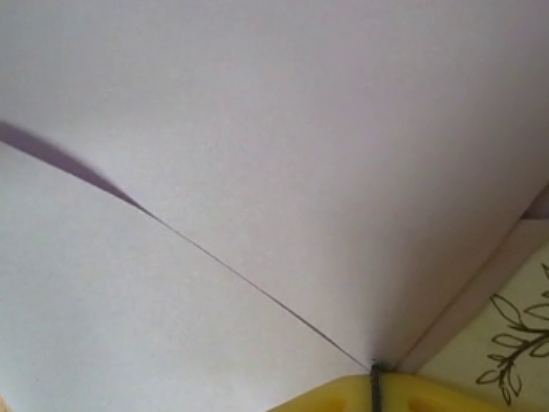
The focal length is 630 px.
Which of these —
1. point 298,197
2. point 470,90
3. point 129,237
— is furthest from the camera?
point 129,237

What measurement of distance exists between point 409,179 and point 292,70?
2.1cm

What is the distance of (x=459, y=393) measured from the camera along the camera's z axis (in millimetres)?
85

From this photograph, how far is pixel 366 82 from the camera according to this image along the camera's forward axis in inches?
2.93

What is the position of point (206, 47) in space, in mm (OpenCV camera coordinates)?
(-9, -22, 87)

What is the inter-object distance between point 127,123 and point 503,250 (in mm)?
61

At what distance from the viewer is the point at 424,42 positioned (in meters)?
0.068

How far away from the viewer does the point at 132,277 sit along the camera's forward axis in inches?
4.63

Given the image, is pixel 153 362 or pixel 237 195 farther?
pixel 153 362

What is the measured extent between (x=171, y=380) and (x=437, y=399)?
5.9cm

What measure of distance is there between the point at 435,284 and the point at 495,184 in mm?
17

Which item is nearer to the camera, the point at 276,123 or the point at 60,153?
the point at 276,123

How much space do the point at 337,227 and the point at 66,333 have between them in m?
0.077

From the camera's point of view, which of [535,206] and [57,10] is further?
[57,10]

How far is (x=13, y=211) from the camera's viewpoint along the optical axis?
0.432 ft

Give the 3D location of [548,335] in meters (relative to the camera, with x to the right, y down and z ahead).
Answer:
(0.033, 0.016, 0.074)

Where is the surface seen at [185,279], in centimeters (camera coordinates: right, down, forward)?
(-1.4, 1.2, 10.9)

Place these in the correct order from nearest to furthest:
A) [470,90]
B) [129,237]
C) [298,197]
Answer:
[470,90] < [298,197] < [129,237]

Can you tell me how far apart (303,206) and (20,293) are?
0.271 feet

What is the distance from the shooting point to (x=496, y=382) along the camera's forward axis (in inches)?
3.18

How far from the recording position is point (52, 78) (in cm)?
11.2

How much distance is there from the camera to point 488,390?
82 mm

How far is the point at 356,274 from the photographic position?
0.284 feet
